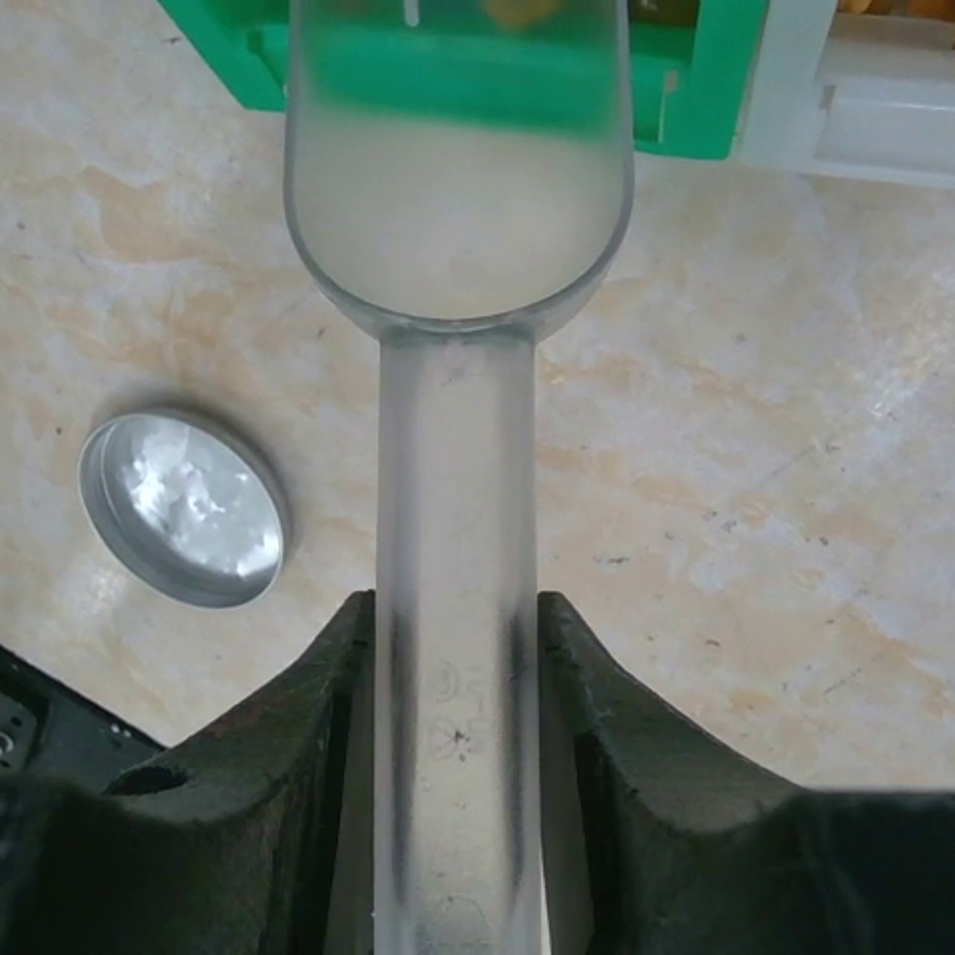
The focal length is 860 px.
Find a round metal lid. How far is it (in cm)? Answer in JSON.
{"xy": [186, 506], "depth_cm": 32.8}
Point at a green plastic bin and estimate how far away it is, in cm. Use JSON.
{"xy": [689, 60], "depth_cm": 16.5}
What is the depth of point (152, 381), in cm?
30.5
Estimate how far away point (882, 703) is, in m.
0.288
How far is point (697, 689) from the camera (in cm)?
30.7
